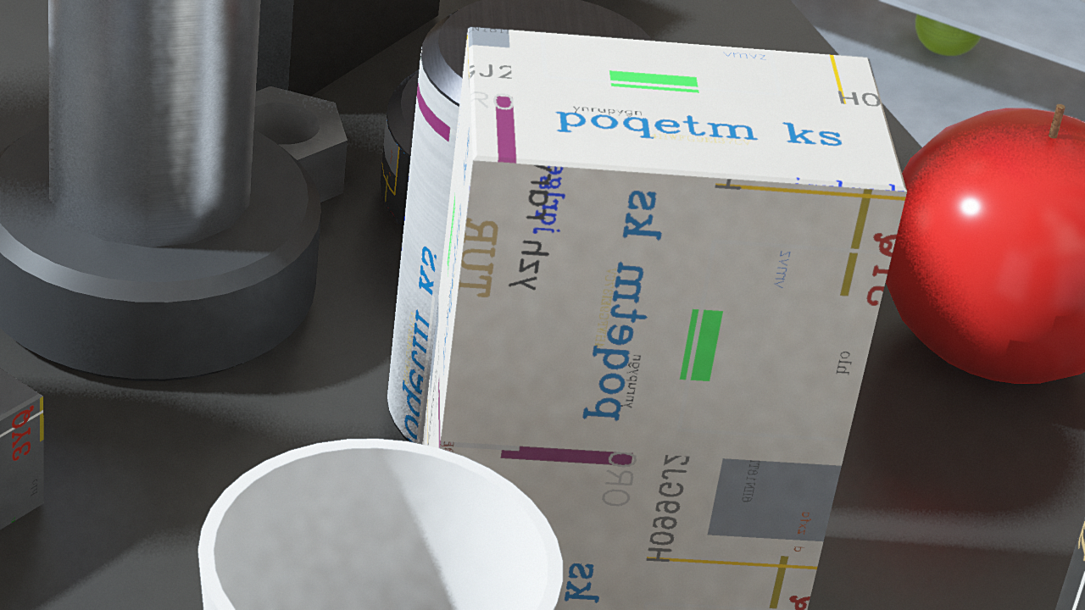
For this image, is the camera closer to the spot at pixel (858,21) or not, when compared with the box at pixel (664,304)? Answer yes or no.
No
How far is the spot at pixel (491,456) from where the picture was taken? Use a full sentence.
The camera sees the spot at pixel (491,456) at a depth of 59.8 centimeters.
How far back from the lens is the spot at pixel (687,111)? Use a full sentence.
Looking through the camera, the spot at pixel (687,111) is about 57.3 centimeters away.
